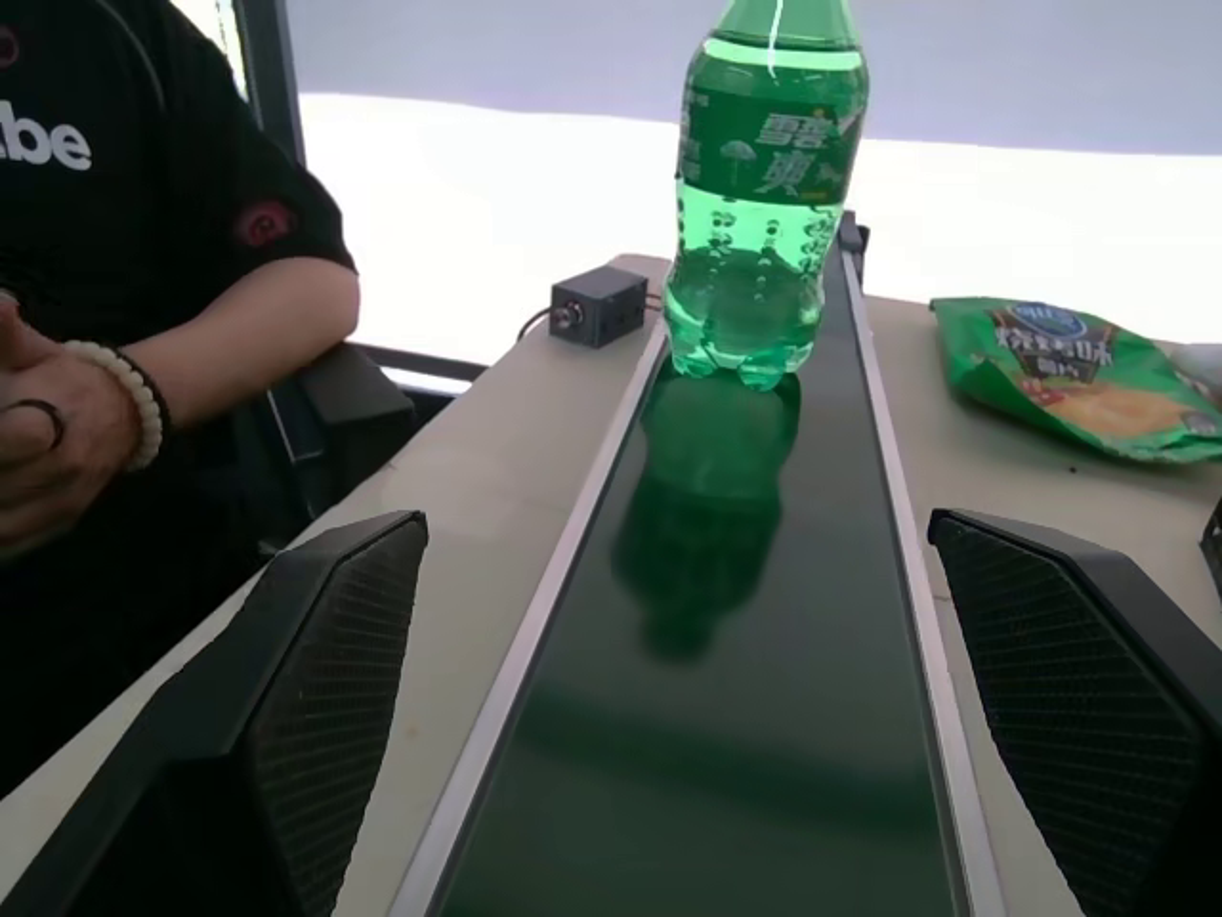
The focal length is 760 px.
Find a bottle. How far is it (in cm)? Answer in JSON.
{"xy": [778, 85], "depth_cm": 24.4}
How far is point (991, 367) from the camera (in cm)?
38.4
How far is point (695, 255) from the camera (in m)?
0.288
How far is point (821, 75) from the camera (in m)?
0.241
